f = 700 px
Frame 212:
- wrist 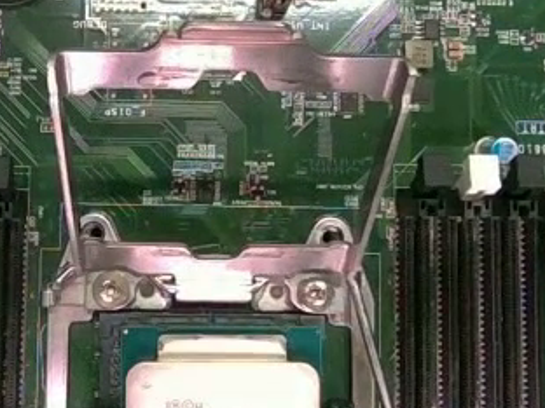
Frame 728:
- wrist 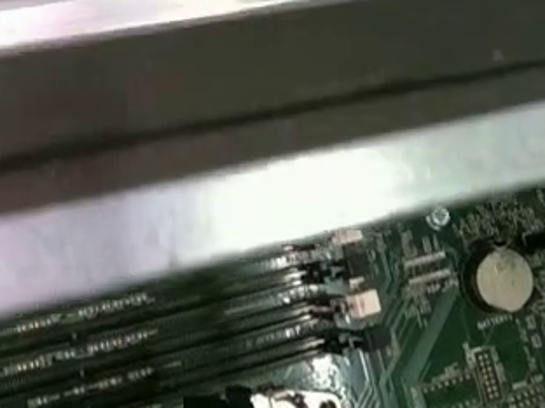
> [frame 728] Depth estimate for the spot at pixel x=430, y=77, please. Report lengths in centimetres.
Approximately 5.8 cm.
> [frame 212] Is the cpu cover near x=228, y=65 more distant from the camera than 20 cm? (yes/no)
no
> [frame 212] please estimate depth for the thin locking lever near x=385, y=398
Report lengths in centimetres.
The thin locking lever near x=385, y=398 sits about 16.8 cm away.
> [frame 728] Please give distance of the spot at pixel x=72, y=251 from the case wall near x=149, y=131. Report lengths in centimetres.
Estimated: 1.0 cm.
